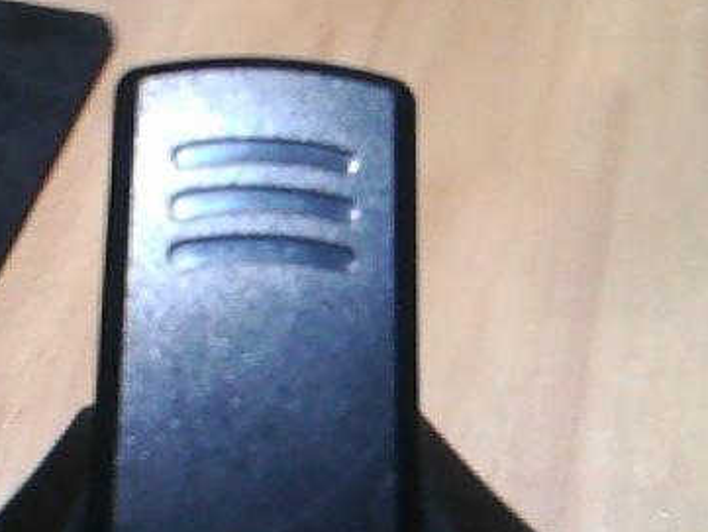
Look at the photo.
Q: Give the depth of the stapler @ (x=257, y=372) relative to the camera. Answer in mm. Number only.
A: 88
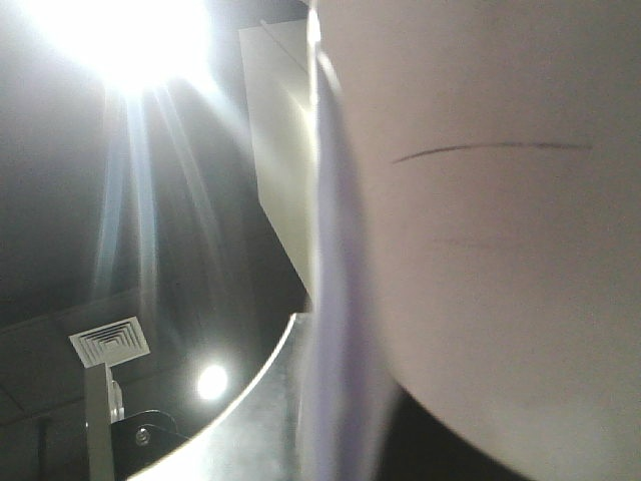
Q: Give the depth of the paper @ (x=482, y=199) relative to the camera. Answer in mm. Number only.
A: 95
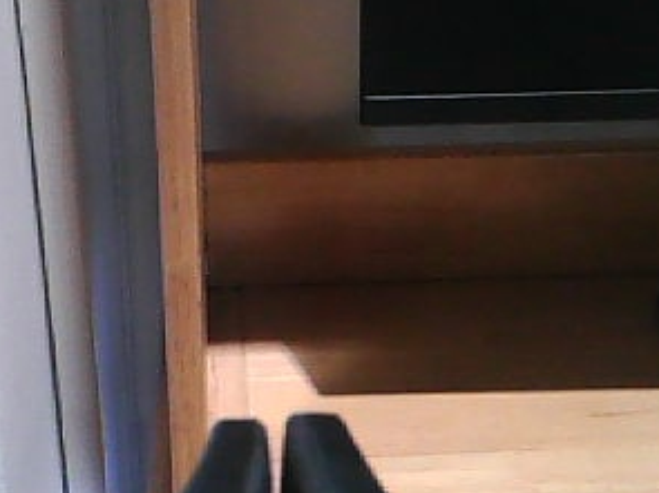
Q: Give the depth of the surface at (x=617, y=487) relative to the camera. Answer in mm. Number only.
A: 488
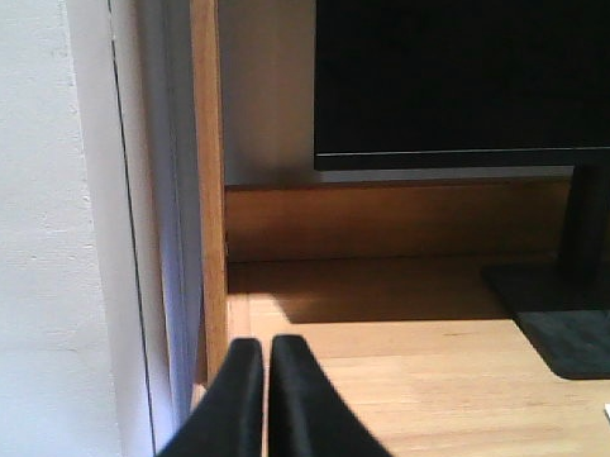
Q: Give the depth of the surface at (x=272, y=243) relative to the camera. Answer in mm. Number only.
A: 667
